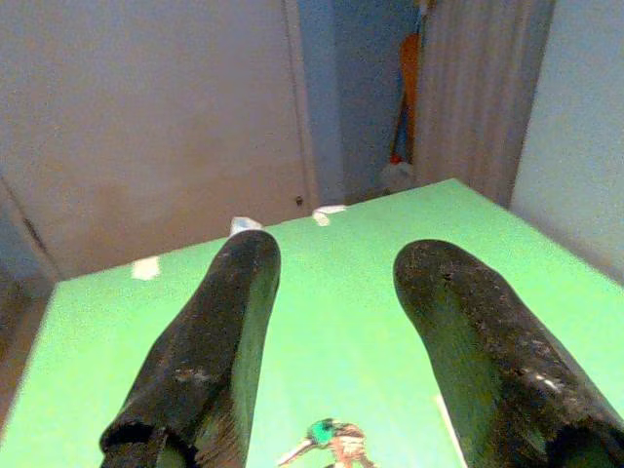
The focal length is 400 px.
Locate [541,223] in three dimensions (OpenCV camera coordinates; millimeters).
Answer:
(293, -7, 498)

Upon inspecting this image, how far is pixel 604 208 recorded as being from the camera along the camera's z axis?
41.1 cm

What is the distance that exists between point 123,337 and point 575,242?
0.52 meters

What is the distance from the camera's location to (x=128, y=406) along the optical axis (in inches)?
2.21

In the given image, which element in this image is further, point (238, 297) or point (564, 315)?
point (564, 315)

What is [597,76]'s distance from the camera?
389 mm

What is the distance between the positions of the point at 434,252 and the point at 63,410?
1.291 ft

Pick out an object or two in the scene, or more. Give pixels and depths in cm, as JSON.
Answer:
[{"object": "small green-tagged metal keys", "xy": [330, 439], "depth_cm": 30.2}]

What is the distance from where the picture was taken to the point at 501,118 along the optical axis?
2.291 ft

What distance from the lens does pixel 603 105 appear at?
0.39 m

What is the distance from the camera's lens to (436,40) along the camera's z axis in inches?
32.60

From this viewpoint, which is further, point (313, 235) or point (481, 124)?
point (481, 124)

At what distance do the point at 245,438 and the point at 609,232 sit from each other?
474 millimetres

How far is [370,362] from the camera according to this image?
0.36m

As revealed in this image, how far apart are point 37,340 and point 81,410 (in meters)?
0.13

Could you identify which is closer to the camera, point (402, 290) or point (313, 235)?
point (402, 290)

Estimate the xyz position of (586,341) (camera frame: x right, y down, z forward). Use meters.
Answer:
(0.251, 0.103, 0.357)

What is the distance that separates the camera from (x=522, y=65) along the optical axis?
62.6 centimetres
